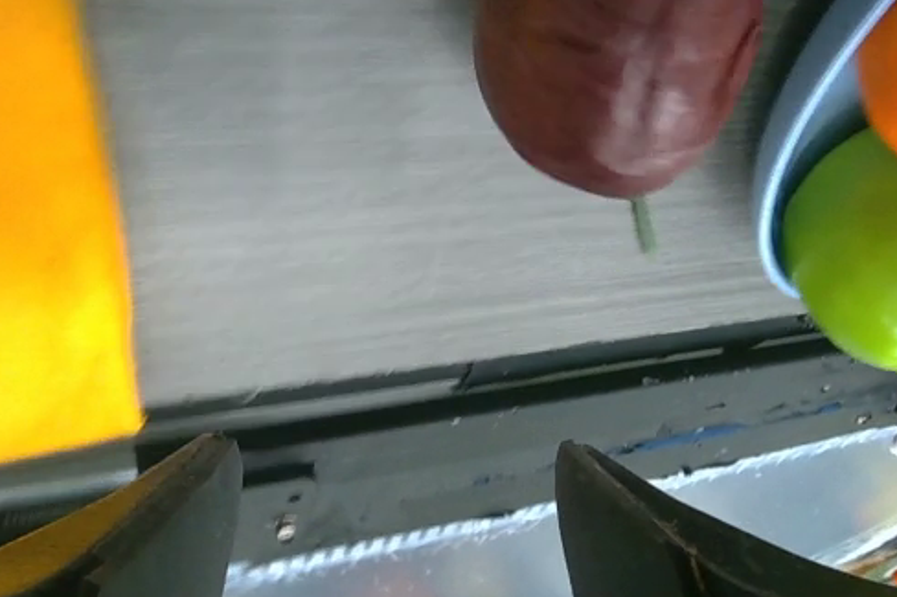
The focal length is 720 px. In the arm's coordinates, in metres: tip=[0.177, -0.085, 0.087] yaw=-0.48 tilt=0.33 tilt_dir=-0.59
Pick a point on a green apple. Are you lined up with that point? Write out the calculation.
Green apple: at (890, 245)
Spot straight below the gripper: (303, 208)
Gap right in the picture ≈ 0.157 m
Gap up in the picture ≈ -0.011 m
Picture right, in the arm's axes = (cos(yaw), sin(yaw)) = (cos(-0.48), sin(-0.48)) = (0.887, -0.462)
Picture up, in the arm's axes = (-sin(yaw), cos(yaw)) = (0.462, 0.887)
Move = gap right · picture right + gap up · picture up = 0.157 · (0.887, -0.462) + (-0.011) · (0.462, 0.887) = (0.134, -0.082) m
Target = tip + move = (0.177, -0.085) + (0.134, -0.082) = (0.311, -0.167) m
Distance to move = √(0.134² + (-0.082)²) = 0.157 m
Lined up (within 0.02 m)? 0.157 ≥ 0.02, so no
